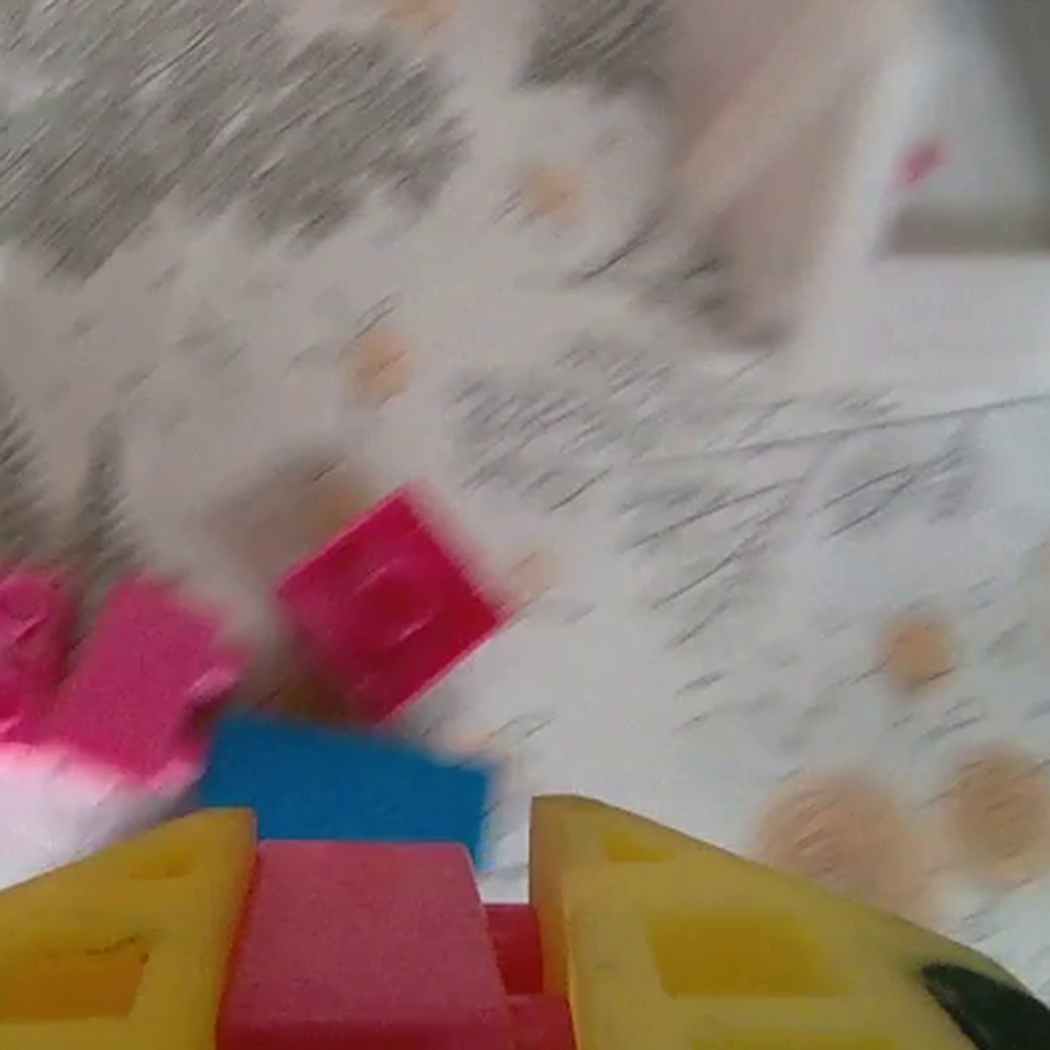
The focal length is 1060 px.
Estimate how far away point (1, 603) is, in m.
0.176
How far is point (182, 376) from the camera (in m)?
0.217
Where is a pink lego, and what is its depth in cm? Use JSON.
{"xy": [387, 608], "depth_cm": 19.0}
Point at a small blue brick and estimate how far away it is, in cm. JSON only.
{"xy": [317, 784], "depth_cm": 16.8}
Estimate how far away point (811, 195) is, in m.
0.201
